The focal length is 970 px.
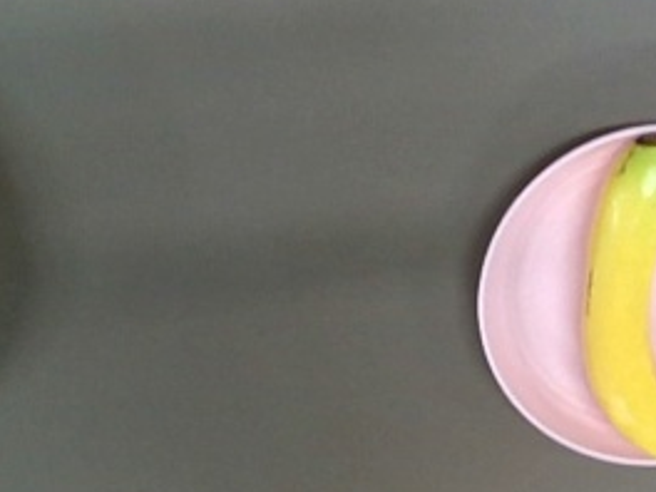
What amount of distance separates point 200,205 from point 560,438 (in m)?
0.236

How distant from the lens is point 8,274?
0.576 meters

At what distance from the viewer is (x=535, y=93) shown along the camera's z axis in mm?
491

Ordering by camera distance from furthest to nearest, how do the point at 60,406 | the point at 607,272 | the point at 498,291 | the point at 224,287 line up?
the point at 60,406, the point at 224,287, the point at 498,291, the point at 607,272

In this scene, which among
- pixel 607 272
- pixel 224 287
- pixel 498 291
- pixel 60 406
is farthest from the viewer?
pixel 60 406

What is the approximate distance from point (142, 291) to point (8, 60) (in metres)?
0.137

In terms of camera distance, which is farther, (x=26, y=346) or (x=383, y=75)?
(x=26, y=346)

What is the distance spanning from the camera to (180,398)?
0.584 m

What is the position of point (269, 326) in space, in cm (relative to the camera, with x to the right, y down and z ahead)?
(-3.1, 4.6, 55.9)

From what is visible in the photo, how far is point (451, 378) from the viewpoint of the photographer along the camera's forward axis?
551mm

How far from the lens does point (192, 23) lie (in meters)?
0.512

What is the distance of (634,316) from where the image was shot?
0.486 meters

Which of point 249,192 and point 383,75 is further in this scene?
point 249,192

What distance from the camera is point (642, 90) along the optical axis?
0.481 m

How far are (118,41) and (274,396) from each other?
21.1cm

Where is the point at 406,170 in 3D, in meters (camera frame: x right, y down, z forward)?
(0.043, -0.040, 0.516)

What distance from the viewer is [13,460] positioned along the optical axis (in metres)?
0.617

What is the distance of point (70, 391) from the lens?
59.4cm

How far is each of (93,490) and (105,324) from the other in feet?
0.369

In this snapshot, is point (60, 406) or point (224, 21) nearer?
point (224, 21)

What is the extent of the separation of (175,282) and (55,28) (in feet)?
0.473

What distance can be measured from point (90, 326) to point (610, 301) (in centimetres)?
29.3

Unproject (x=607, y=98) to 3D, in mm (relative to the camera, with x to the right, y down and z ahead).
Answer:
(144, -77, 485)
